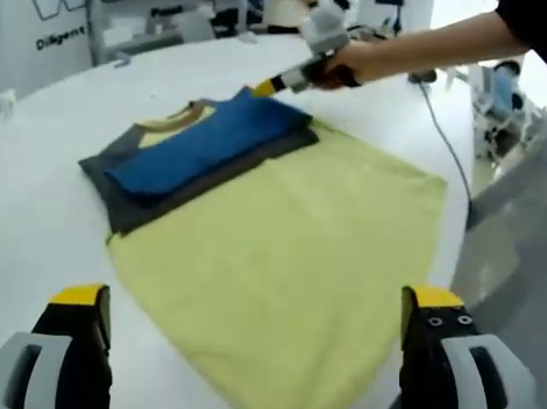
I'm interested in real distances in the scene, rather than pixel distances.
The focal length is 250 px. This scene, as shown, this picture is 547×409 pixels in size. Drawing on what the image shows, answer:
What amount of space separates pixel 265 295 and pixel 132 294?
0.366ft

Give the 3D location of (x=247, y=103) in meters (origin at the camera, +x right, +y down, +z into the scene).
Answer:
(-0.045, -0.177, 0.412)

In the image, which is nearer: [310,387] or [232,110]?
[310,387]

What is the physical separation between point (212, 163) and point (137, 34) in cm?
231.2

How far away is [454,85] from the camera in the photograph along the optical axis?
3.233 feet

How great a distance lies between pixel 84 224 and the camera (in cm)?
21.2

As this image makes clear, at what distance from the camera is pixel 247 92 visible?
17.45 inches

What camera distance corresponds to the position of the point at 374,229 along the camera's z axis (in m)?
0.248

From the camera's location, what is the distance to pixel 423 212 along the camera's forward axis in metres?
0.273

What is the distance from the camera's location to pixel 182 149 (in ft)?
0.991

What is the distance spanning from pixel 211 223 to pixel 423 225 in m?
0.239

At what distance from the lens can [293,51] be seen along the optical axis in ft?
2.842

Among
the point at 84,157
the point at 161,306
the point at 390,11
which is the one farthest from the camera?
the point at 390,11

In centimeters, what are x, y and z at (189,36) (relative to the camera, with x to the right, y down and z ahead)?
(-65.4, -132.6, 155.9)

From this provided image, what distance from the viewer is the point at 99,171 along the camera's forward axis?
0.248 metres

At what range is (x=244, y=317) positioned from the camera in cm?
17.5

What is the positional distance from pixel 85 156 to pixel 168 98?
0.225 m

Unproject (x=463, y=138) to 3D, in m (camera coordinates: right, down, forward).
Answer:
(0.472, -0.146, 0.462)

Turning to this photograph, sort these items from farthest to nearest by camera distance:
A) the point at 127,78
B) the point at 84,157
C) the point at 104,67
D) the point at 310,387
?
the point at 104,67 > the point at 127,78 > the point at 84,157 > the point at 310,387

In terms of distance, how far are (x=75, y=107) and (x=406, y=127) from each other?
75.3 cm

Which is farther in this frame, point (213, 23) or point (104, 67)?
point (213, 23)

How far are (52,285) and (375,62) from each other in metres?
0.472

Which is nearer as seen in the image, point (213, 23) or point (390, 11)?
point (213, 23)
